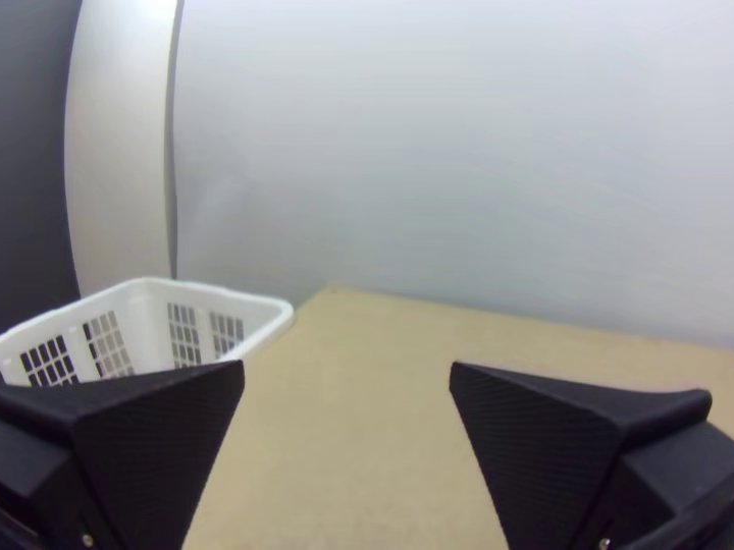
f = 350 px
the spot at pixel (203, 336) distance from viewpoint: 576 mm
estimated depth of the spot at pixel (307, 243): 614 mm
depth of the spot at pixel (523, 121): 470 mm
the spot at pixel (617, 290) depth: 498 mm
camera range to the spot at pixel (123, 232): 763 mm
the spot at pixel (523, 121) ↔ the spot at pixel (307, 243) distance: 420 mm
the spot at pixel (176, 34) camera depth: 565 mm
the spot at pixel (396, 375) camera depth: 373 mm
